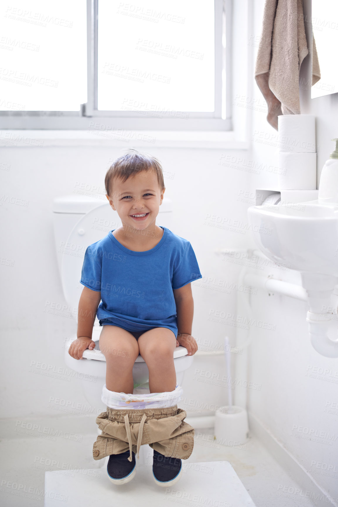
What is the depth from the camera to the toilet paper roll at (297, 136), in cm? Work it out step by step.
Edges: (297, 114), (297, 152)
True span parallel to the image plane: about 9.7 cm
Span in pixels = 152 - 114 = 38 px
Focal length: about 430 px
Depth = focal length * true span / span in pixels = 430 * 9.7 / 38 = 109.8 cm
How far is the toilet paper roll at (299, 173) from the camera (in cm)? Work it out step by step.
Edges: (278, 171), (316, 171)
True span parallel to the image plane: about 9.8 cm
Span in pixels = 316 - 278 = 38 px
Depth = focal length * true span / span in pixels = 430 * 9.8 / 38 = 110.9 cm
